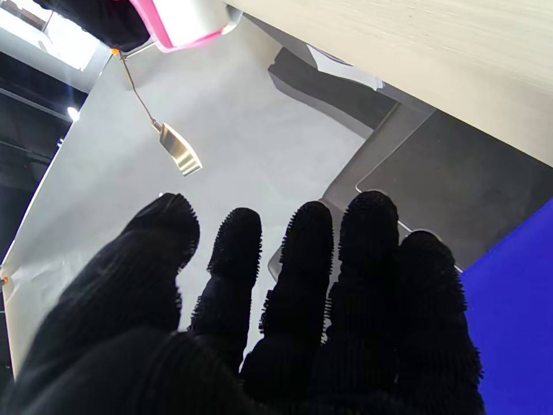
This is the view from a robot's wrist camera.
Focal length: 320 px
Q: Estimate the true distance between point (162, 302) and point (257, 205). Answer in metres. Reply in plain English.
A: About 0.574 metres apart.
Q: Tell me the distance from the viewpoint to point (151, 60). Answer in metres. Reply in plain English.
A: It's 0.862 metres away.
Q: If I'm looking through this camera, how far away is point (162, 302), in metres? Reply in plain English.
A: Maybe 0.067 metres.
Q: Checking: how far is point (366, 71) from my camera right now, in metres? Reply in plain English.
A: Looks like 0.493 metres.
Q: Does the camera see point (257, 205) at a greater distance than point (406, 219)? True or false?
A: true
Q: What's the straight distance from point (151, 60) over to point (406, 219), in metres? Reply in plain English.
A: Looks like 0.783 metres.
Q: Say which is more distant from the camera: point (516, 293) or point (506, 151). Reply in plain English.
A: I'd go with point (506, 151).
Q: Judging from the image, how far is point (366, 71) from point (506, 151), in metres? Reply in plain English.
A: The distance is about 0.229 metres.
